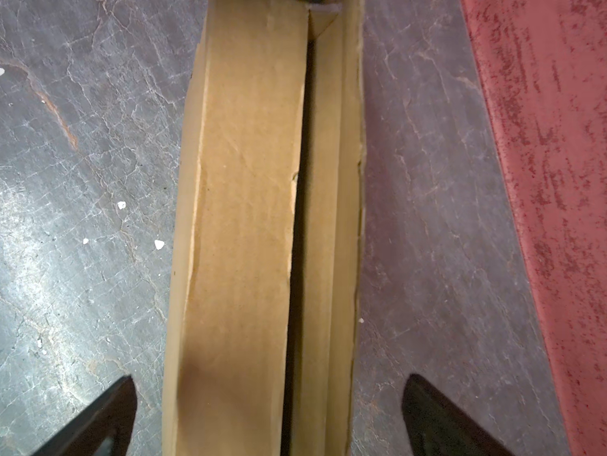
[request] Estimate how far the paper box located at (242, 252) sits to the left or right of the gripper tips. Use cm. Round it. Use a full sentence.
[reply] The horizontal offset in the image from the tool tip to the paper box located at (242, 252) is 1 cm to the left.
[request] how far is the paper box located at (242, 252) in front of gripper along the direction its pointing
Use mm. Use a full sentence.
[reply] The fingertips would draw even with the paper box located at (242, 252) after a forward move of 49 mm.
